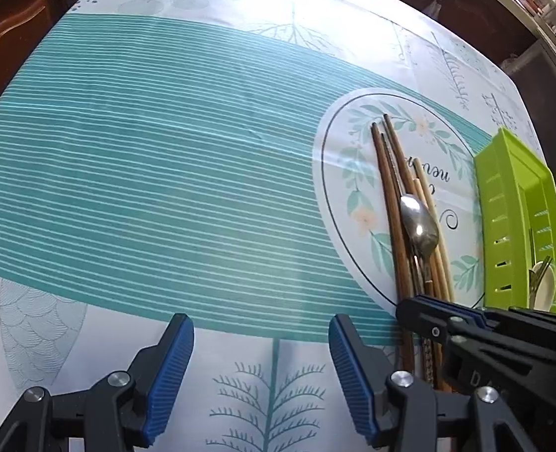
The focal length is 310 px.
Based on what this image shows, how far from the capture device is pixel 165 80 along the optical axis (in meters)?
0.187

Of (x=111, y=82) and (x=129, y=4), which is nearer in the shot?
(x=111, y=82)

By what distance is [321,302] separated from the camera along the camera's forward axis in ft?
0.559

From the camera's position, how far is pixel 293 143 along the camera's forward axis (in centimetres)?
19.8

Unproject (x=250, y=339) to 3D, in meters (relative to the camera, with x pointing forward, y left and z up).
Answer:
(0.153, 0.014, -0.060)

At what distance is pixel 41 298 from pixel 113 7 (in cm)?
25.7

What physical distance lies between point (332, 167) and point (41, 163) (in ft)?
0.626

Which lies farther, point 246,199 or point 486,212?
point 486,212

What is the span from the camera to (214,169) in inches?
6.95

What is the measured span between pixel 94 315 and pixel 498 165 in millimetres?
328

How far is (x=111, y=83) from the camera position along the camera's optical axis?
17.5 centimetres

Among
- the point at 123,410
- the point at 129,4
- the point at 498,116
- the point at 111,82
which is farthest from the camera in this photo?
the point at 498,116

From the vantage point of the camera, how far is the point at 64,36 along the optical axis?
0.176 m

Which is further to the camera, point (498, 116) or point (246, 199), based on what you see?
point (498, 116)

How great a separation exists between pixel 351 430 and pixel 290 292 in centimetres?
9.5

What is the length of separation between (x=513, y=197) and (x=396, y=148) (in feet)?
0.370

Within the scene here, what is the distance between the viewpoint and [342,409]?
154 mm

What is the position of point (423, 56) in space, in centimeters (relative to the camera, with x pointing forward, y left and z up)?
(30.3, -18.0, 20.7)

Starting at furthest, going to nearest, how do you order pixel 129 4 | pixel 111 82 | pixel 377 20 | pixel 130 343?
pixel 377 20
pixel 129 4
pixel 111 82
pixel 130 343

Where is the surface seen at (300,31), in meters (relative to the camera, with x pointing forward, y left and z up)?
(0.245, -0.024, 0.183)

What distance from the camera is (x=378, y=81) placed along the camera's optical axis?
0.826ft

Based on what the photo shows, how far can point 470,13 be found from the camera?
600 millimetres

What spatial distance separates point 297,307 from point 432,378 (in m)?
0.111
